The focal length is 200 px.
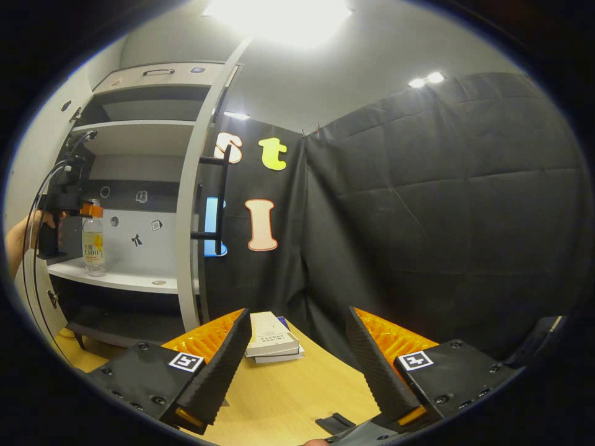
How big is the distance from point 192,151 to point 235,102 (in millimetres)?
1287

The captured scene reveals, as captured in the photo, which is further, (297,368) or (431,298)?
(431,298)

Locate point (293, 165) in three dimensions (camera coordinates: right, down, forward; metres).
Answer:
(-0.026, -0.424, 1.224)

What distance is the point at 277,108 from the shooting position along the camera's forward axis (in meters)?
1.25

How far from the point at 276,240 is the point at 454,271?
0.86 metres

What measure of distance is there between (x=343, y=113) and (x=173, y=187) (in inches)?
51.04

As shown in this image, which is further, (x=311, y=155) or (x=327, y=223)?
(x=311, y=155)

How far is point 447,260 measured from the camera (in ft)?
1.83

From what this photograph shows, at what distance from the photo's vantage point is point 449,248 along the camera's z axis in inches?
22.03

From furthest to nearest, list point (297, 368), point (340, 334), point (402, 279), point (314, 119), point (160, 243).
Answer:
point (314, 119)
point (340, 334)
point (402, 279)
point (160, 243)
point (297, 368)

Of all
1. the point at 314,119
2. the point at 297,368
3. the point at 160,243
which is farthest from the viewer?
the point at 314,119

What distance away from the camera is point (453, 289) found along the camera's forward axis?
521mm

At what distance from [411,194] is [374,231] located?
25.2cm

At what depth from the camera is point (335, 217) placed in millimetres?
1002

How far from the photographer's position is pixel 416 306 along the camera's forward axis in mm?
626

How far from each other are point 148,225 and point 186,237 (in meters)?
0.49

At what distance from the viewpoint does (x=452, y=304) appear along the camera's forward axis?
1.669ft

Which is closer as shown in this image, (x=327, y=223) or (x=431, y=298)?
(x=431, y=298)

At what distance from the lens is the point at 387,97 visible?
793mm

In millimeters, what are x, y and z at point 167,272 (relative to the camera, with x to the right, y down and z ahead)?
(-418, 179, 514)

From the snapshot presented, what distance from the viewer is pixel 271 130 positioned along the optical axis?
117.5 cm

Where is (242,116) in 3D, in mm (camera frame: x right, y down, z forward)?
(-381, -839, 1139)

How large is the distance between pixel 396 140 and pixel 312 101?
899 mm
